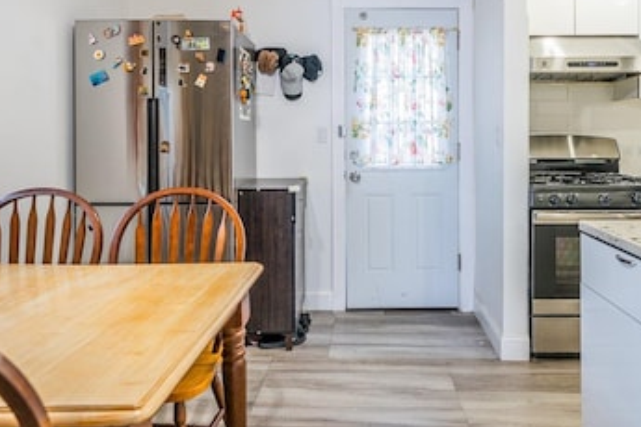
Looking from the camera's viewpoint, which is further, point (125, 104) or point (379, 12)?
point (379, 12)

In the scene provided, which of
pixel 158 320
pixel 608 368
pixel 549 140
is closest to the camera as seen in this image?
pixel 158 320

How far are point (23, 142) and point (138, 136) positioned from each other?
0.54m

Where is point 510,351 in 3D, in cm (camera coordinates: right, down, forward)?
(103, 73, 281)

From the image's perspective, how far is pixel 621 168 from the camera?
3232mm

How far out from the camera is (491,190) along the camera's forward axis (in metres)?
3.00

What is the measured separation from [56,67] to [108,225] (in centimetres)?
90

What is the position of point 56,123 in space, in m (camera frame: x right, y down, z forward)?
(-1.38, -0.49, 2.78)

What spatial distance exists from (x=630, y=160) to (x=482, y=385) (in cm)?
183

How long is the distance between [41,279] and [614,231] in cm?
173

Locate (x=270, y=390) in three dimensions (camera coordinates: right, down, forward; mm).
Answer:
(-225, 825, 2600)

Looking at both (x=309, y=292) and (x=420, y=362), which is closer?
(x=420, y=362)

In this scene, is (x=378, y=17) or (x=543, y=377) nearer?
(x=543, y=377)

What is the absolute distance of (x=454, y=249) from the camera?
11.7 ft

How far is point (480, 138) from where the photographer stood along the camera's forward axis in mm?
3262

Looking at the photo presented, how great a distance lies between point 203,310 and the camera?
4.38 ft

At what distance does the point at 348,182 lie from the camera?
3.55m

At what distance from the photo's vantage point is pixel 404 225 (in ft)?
11.7

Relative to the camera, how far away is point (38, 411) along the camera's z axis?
2.52 feet

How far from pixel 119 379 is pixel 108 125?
2.21 meters

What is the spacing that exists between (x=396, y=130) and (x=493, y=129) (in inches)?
30.1

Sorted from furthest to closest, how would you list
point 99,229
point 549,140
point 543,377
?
1. point 549,140
2. point 543,377
3. point 99,229

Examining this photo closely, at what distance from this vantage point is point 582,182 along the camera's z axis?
278 cm
